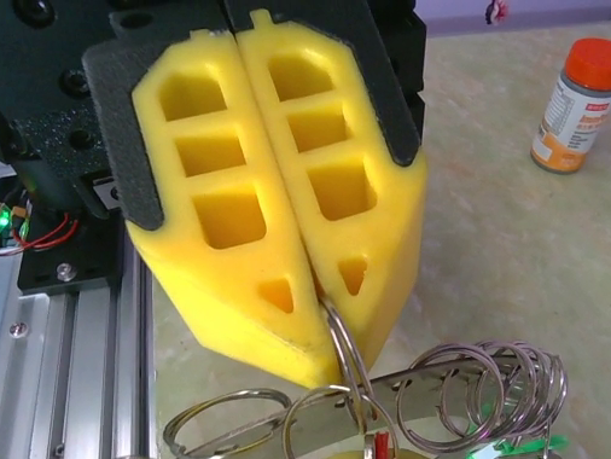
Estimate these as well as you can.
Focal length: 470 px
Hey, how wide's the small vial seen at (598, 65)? 5.0 centimetres
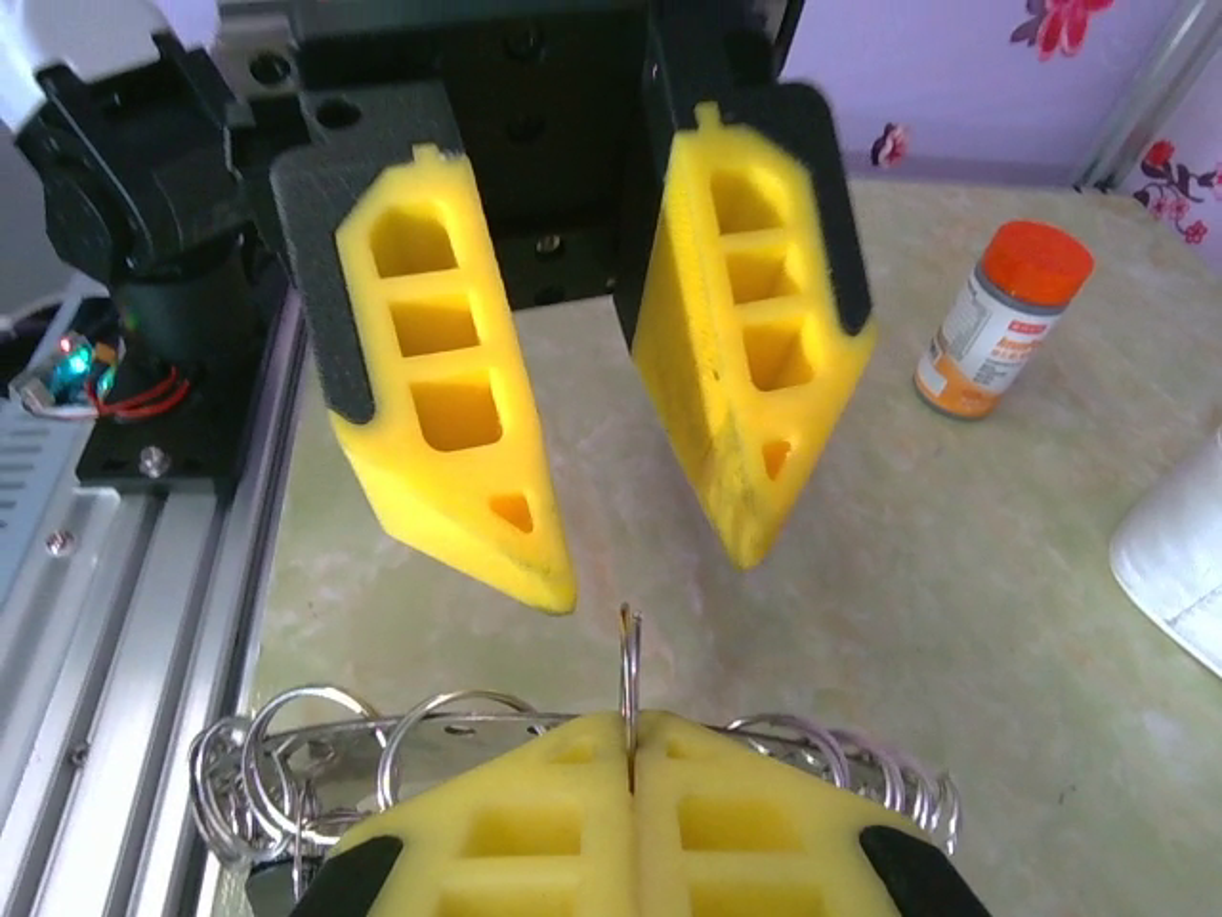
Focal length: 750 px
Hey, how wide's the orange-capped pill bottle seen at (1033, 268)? 5.0 centimetres
